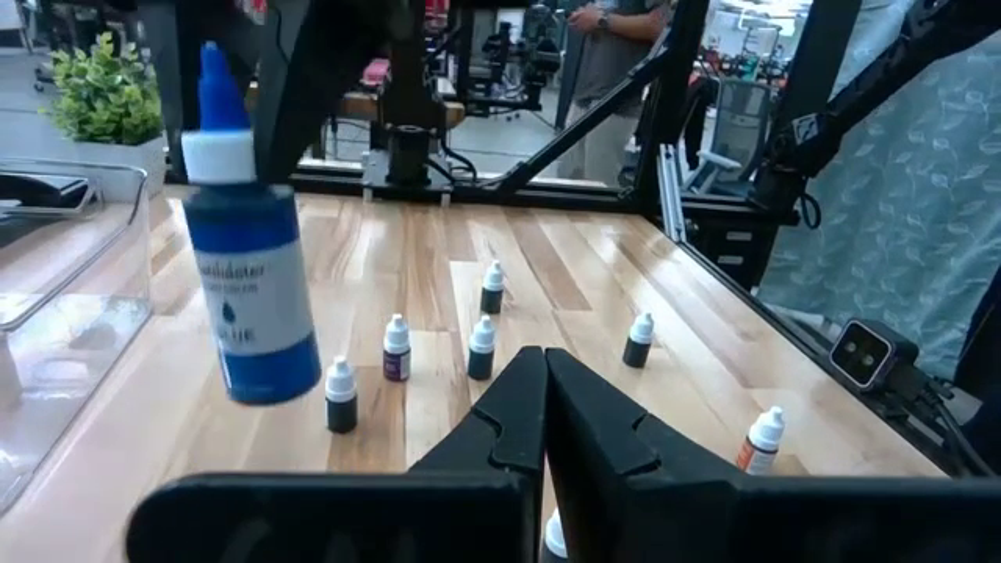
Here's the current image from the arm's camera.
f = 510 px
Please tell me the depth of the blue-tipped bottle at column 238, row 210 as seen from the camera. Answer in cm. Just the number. 15.9
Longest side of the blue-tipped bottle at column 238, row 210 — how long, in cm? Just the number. 12.0
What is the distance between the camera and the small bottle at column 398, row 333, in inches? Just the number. 13.8
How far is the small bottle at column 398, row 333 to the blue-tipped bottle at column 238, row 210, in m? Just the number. 0.200
